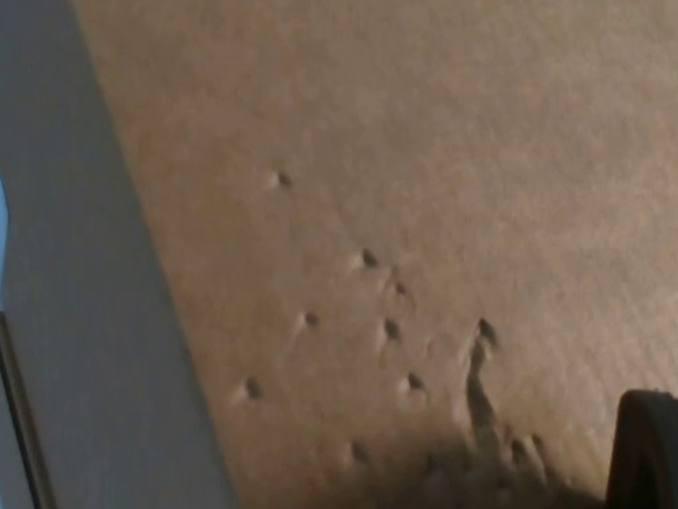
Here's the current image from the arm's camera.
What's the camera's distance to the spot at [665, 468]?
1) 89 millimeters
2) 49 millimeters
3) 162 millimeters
1)
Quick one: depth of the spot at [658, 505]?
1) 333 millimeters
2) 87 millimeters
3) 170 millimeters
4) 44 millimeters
2)
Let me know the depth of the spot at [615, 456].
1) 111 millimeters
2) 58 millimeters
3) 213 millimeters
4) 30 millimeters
1)
